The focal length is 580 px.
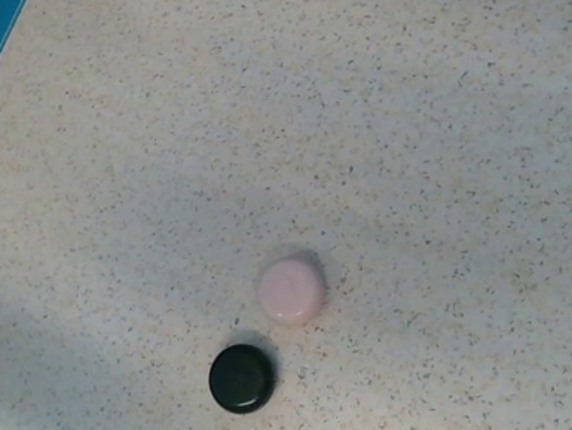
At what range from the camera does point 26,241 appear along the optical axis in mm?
528

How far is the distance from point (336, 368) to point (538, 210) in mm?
167

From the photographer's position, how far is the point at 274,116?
1.583 feet

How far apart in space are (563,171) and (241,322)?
0.24 meters

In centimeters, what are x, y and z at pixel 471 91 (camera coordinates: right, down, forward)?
(13.0, -8.7, 43.6)

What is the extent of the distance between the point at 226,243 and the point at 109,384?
149 mm

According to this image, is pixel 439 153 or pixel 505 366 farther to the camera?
pixel 439 153

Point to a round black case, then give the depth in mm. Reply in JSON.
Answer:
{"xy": [241, 378], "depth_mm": 399}

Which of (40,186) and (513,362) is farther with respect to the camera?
(40,186)

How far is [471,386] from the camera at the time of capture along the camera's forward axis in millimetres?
370

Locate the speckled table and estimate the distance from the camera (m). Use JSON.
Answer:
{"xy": [489, 121], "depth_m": 0.424}

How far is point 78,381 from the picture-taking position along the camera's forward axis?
461 millimetres

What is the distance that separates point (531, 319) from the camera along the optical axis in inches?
14.69

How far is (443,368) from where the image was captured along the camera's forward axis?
1.243ft

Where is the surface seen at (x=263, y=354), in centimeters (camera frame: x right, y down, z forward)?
(-1.6, 9.9, 40.8)

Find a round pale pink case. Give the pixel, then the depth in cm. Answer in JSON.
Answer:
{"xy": [291, 289], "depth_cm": 40.9}

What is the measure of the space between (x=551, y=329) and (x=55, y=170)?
0.44 meters

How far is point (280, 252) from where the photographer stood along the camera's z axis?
0.44 metres

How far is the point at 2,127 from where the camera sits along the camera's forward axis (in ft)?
1.93

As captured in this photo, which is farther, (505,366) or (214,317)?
(214,317)
